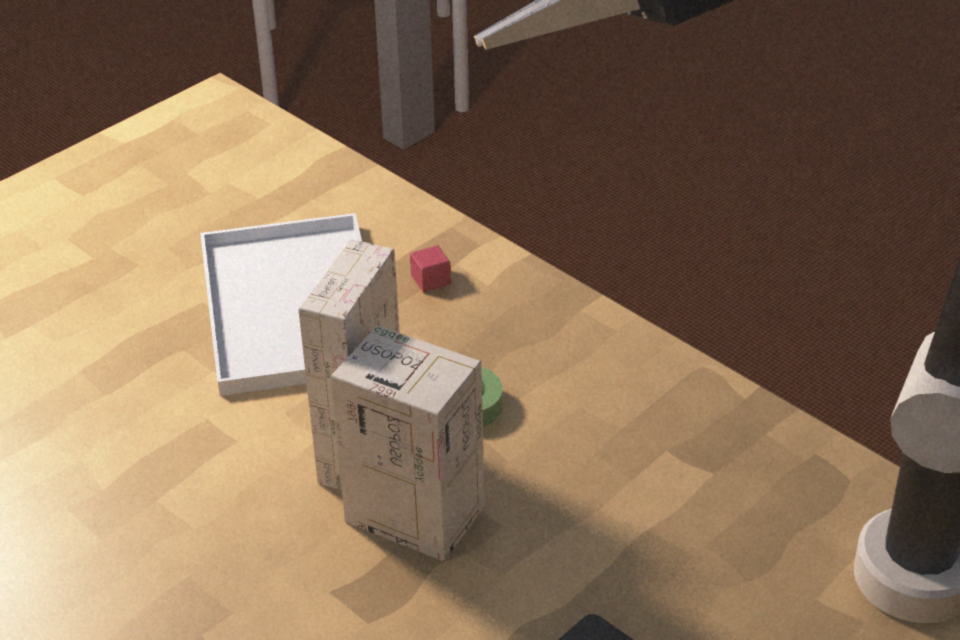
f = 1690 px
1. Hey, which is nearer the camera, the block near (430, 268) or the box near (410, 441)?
The box
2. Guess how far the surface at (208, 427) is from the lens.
1.41 m
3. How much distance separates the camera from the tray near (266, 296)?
1.54 m
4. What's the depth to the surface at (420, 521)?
1.28 m
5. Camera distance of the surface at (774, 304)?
2.93 m
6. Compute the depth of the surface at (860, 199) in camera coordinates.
3.16 m
